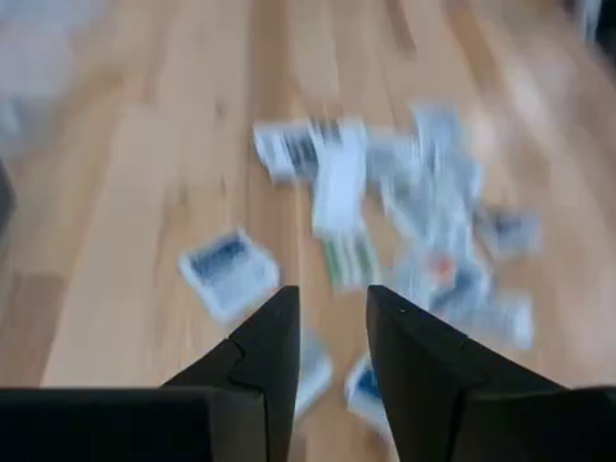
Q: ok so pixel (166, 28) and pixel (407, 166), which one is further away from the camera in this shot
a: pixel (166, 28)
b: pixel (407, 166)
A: a
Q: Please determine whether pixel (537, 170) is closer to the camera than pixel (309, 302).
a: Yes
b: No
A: b
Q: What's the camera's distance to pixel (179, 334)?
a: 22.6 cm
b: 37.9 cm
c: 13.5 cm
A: a
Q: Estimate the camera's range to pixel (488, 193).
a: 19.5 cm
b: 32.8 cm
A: b
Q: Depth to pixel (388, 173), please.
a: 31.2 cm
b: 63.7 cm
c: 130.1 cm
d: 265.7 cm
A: a
